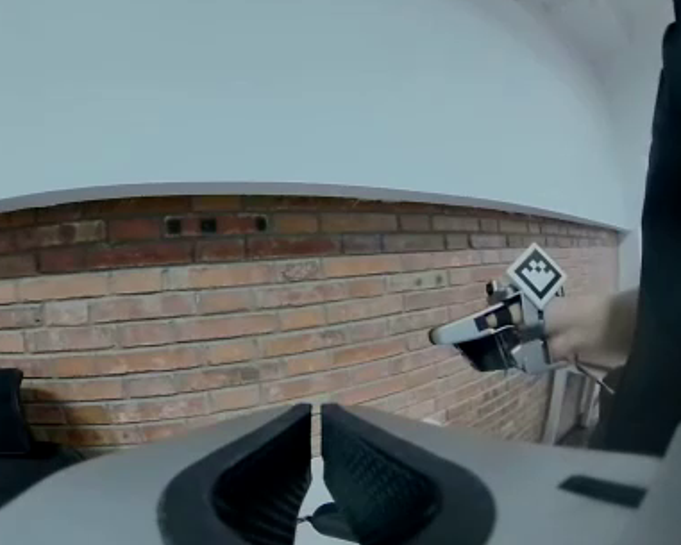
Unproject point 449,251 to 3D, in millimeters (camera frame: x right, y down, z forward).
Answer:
(357, -70, 866)

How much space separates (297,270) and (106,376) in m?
0.51

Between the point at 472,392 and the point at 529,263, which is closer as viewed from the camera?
the point at 529,263

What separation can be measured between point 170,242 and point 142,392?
34.9 centimetres

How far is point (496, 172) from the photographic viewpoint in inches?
30.36

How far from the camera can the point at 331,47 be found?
53.0 centimetres

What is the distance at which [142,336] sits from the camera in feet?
1.59

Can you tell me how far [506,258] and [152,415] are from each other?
4.159 ft

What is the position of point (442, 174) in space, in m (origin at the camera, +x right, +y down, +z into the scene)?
(0.264, -0.250, 0.661)

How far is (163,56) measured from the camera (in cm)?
37.4

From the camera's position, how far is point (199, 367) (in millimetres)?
537

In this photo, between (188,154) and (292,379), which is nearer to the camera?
(188,154)

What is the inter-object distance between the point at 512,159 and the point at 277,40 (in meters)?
0.80

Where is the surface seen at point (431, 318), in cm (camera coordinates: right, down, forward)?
(28.6, 14.4, 82.9)

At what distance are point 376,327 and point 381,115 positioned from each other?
0.54 m

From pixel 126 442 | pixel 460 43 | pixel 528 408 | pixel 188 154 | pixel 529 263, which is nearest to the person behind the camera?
pixel 529 263

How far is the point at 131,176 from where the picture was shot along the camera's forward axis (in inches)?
14.29

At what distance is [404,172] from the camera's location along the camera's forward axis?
1.990 ft

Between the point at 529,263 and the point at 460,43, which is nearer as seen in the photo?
the point at 529,263

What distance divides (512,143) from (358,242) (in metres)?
0.67

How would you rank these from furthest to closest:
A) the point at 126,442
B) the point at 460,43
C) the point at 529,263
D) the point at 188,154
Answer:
the point at 460,43, the point at 126,442, the point at 188,154, the point at 529,263

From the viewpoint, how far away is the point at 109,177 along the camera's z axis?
0.35 metres

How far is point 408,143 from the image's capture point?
2.015 feet
